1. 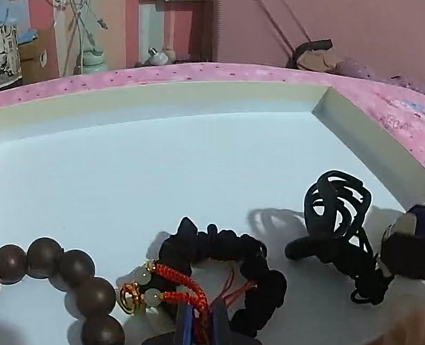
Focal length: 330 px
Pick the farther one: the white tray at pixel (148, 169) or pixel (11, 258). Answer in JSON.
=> {"answer": "white tray at pixel (148, 169)"}
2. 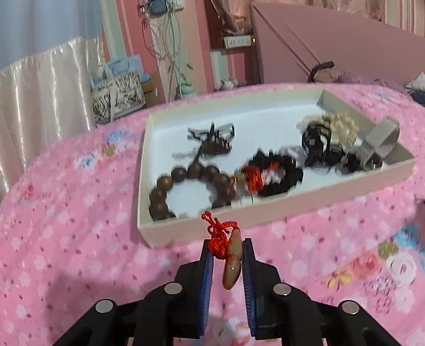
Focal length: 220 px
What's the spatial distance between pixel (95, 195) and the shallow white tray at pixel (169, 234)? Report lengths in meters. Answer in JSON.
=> {"answer_m": 0.135}
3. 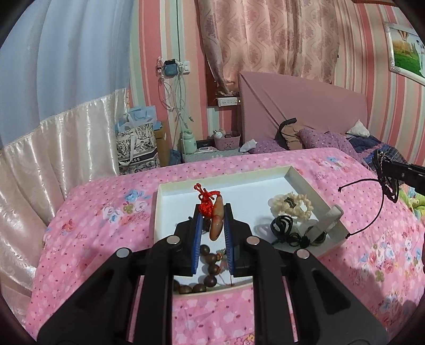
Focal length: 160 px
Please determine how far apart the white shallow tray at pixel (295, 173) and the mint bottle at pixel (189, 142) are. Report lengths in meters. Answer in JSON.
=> {"answer_m": 0.889}
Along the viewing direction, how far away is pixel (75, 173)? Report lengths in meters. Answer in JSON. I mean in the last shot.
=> {"answer_m": 0.420}
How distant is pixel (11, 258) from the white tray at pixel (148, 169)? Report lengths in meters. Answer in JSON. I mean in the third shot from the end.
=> {"answer_m": 0.114}
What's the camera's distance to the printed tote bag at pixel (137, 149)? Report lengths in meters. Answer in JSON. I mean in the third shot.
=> {"answer_m": 0.722}
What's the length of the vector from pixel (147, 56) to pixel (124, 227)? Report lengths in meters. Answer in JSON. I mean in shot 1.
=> {"answer_m": 1.054}
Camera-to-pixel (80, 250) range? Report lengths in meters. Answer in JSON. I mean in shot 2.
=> {"answer_m": 0.189}
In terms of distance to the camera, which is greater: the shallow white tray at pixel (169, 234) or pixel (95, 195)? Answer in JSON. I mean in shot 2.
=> {"answer": "pixel (95, 195)"}
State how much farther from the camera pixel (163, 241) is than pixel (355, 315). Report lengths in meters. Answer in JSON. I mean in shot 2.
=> {"answer_m": 0.135}
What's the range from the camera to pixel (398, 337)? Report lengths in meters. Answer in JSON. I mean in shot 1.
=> {"answer_m": 0.100}
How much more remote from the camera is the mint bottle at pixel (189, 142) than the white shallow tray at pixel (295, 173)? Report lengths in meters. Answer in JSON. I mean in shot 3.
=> {"answer_m": 0.782}
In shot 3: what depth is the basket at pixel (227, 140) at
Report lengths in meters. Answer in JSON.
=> {"answer_m": 1.173}
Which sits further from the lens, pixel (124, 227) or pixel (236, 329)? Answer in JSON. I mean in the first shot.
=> {"answer": "pixel (124, 227)"}
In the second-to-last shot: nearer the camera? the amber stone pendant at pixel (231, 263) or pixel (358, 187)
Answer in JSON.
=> {"answer": "amber stone pendant at pixel (231, 263)"}
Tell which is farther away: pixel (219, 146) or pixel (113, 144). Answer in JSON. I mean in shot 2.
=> {"answer": "pixel (113, 144)"}
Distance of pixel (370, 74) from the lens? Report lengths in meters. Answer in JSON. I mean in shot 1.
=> {"answer_m": 0.962}
